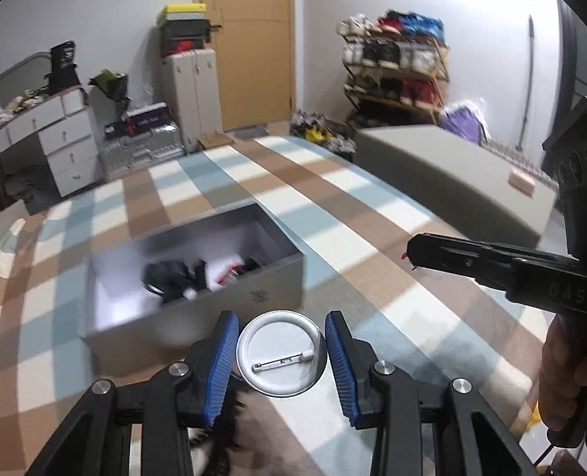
Query: Who's closer to the camera, the bench located at (367, 239) or the round white pin badge located at (282, 353)? Answer in a sentence.
Result: The nearer one is the round white pin badge.
Query: Who's closer to the camera, pixel (87, 123) or the open grey box located at (194, 277)? Answer in a sentence.
Result: The nearer one is the open grey box located at (194, 277).
Query: Who's closer to the camera, pixel (233, 390) or pixel (350, 215)? Answer in a sentence.
Result: The nearer one is pixel (233, 390).
Query: Who's closer to the camera, pixel (212, 68) or pixel (187, 275)? Answer in a sentence.
Result: The nearer one is pixel (187, 275).
Query: Who's closer to the camera, pixel (267, 442) or pixel (142, 129)? Answer in a sentence.
Result: The nearer one is pixel (267, 442).
